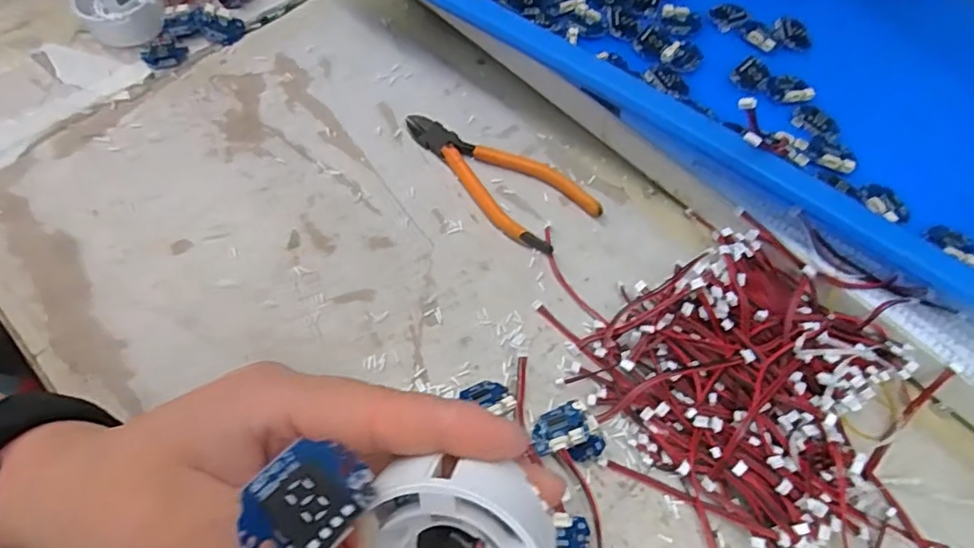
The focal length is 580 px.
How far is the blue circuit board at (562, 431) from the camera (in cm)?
28.0
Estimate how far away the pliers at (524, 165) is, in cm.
35.9
